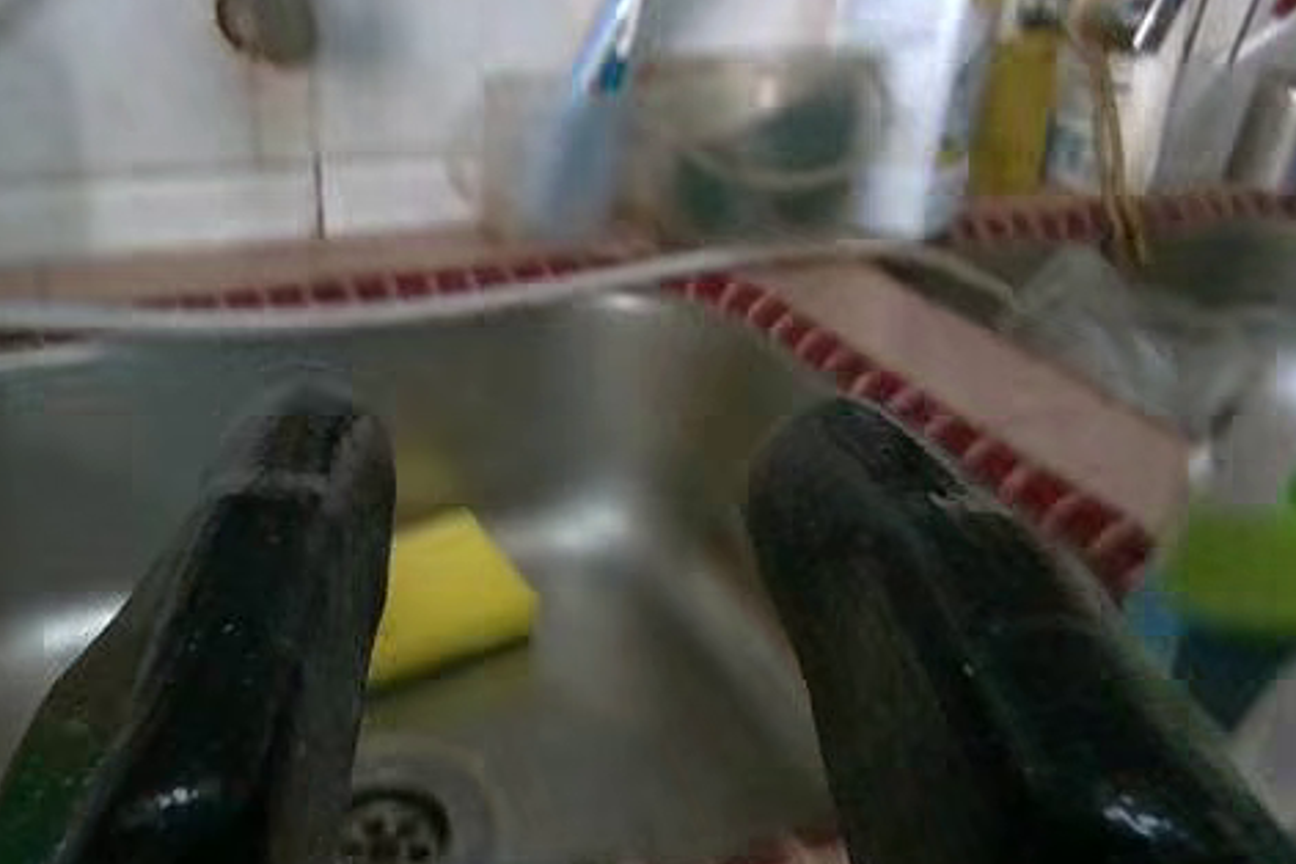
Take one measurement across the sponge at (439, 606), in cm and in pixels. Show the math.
Real span ≈ 6.9 cm
Edges: (412, 528), (459, 660)
Span in pixels = √((459 - 412)² + (660 - 528)²) = 140 px
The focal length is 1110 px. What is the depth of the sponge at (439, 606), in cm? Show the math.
Distance = focal length · real span / span in pixels = 1110 · 6.9 / 140 = 54.7 cm
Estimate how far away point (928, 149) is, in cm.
55.6
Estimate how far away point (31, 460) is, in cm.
45.9
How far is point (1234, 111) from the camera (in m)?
0.678
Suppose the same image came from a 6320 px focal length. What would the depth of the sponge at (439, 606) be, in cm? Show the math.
Distance = focal length · real span / span in pixels = 6320 · 6.9 / 140 = 311.5 cm
